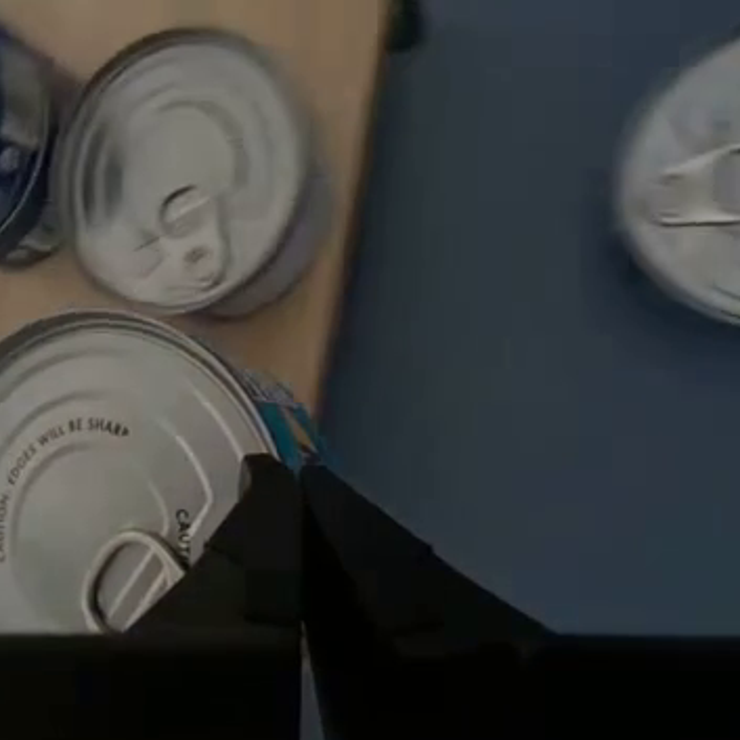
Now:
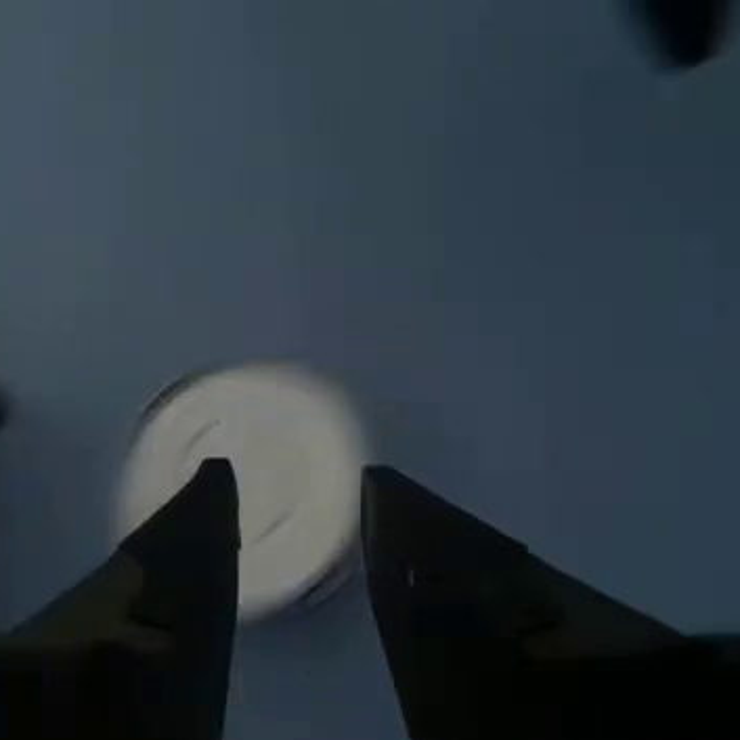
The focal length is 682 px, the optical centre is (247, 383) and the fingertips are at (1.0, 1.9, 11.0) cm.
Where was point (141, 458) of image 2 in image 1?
[669, 112]
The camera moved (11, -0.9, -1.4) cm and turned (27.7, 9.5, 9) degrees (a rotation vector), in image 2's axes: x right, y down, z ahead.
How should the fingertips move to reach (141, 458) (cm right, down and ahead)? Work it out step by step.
Match in image 1: (669, 112)
Lens distortion: small
Without the rotation = (669, 112) rotated by (-27.7, -9.5, -9) degrees = (484, 417)
Shift in x = 484 − 141 = 343 px
Pixels from centre = 484 − 247 = 237 px
Depth = (focal length × move right − pixels from centre × move ahead) / shift = (682 × 11 − 237 × (-1.4)) / 343 = (7502 − (-331.8)) / 343 = 7833.8 / 343 = 22.8 cm
Right of the camera = (x − centre x) × depth / focal length = (141 − 247) × 22.8 / 682 = -3.5 cm
Down from the camera = (y − centre y) × depth / focal length = (458 − 383) × 22.8 / 682 = 2.5 cm
From the fingertips = (right, down, depth) − fingertips = (-3.5, 2.5, 22.8) − (1.0, 1.9, 11.0) = (-4.5, 0.6, 11.8) cm
Between the fingers? no
